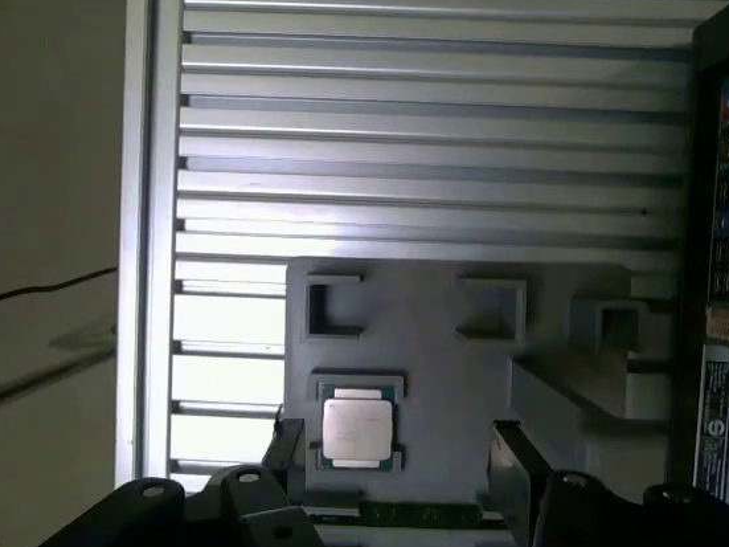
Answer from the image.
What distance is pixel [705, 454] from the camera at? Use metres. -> I'd say 0.319 metres.
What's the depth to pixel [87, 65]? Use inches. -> Its depth is about 44.8 inches.
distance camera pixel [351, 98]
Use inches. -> It's 13.1 inches away.
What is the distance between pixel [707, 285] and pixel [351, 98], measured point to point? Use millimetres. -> Looks like 246 millimetres.
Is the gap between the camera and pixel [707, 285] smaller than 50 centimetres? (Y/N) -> Y.
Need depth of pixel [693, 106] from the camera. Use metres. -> I'd estimate 0.318 metres.
